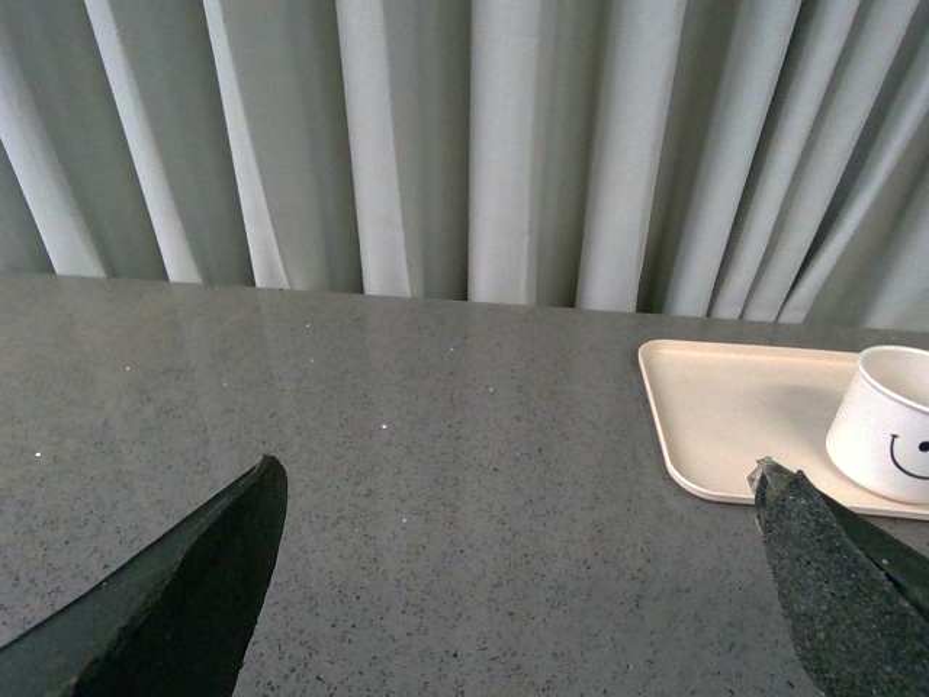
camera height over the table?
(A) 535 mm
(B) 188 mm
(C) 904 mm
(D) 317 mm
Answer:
D
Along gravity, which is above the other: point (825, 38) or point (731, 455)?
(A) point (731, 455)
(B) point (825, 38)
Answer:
B
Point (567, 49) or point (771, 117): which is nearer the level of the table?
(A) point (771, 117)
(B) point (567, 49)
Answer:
A
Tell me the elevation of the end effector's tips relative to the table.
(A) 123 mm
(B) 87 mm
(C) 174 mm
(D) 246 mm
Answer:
D
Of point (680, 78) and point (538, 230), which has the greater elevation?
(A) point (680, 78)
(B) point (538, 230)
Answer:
A
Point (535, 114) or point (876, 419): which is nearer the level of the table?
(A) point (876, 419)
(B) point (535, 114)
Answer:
A
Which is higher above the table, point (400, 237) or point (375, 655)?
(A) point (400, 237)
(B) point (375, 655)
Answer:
A
